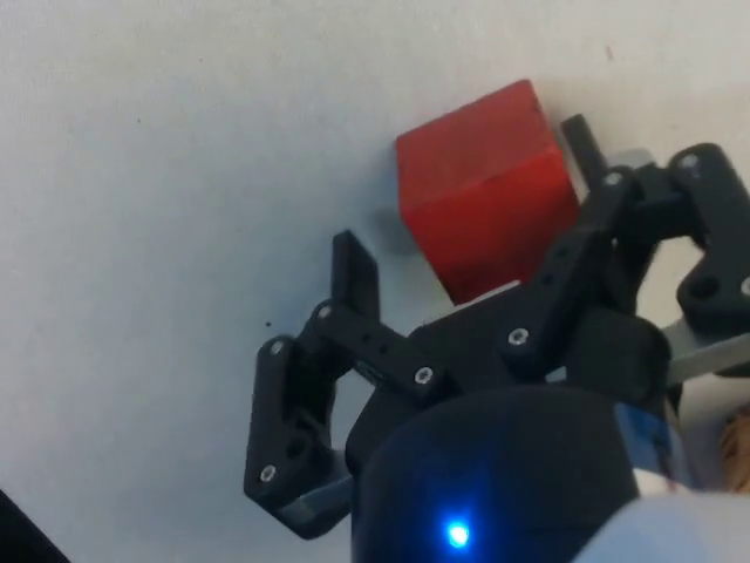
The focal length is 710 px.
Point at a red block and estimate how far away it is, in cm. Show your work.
Location: (485, 188)
Edge pixels: (410, 230), (564, 162)
Span in the image = √((564 - 410)² + (230 - 162)²) = 168 px
Physical span ≈ 4.6 cm
Depth = focal length × physical span / span in the image = 710 × 4.6 / 168 = 19.4 cm
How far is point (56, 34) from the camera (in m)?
0.231
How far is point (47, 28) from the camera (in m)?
0.230
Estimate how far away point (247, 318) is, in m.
0.304
